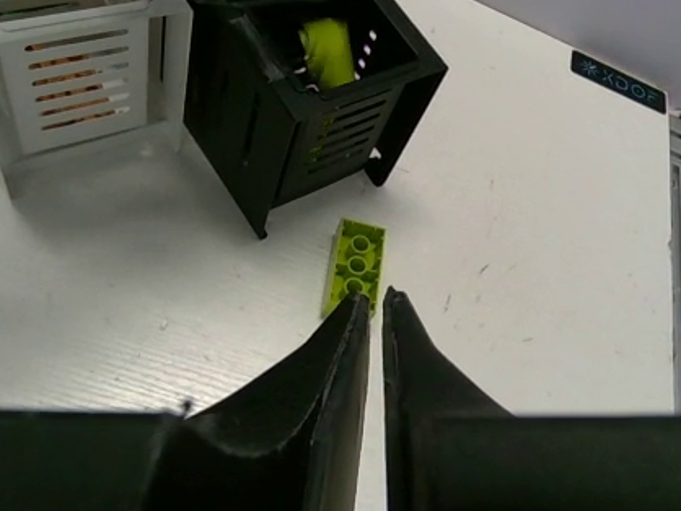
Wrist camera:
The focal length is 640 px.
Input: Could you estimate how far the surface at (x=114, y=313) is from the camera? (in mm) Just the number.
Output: 388
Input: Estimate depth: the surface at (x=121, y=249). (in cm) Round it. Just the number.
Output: 41
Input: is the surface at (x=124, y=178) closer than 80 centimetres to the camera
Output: yep
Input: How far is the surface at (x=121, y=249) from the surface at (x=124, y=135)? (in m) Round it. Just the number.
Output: 0.08
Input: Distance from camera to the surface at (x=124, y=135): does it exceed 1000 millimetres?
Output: nope
